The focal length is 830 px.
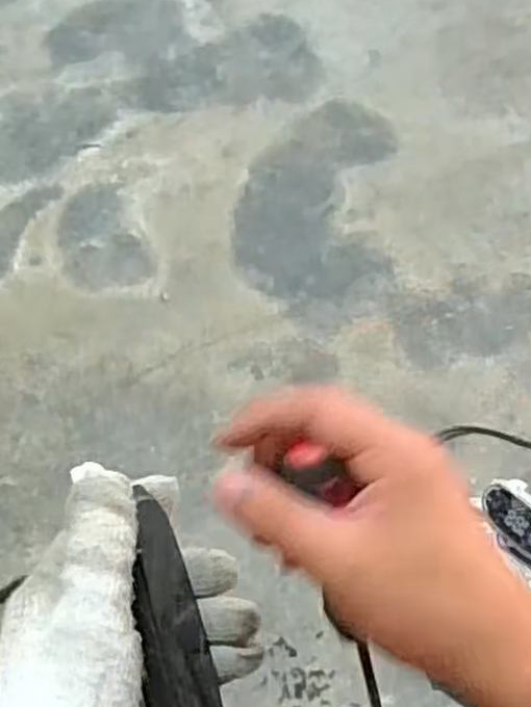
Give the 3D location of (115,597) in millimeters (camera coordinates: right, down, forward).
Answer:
(-57, 93, 309)

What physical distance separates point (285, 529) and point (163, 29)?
4.233ft

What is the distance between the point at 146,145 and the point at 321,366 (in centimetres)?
47.9

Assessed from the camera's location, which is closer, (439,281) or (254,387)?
(254,387)

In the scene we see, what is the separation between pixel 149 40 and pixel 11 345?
625mm

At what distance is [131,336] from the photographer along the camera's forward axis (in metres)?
1.09

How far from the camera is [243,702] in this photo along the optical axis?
0.84m

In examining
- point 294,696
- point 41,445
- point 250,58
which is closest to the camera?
point 294,696

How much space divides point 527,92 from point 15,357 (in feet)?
2.91

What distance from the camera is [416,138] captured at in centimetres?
128.5

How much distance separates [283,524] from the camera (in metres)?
0.31

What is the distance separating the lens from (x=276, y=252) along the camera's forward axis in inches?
46.38

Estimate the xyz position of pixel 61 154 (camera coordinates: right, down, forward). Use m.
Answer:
(-0.315, -0.306, 1.269)

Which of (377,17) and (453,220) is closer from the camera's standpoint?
(453,220)

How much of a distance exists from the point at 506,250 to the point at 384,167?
0.23m

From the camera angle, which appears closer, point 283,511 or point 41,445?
point 283,511

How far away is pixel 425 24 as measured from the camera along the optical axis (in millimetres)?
1423

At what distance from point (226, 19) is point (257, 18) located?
54 millimetres

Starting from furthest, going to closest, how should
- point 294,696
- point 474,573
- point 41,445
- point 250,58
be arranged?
point 250,58, point 41,445, point 294,696, point 474,573

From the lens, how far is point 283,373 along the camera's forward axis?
1.05 meters

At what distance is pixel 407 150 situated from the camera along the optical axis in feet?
4.19

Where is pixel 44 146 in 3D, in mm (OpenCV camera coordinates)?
(-344, -322, 1277)

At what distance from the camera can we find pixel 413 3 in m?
1.46
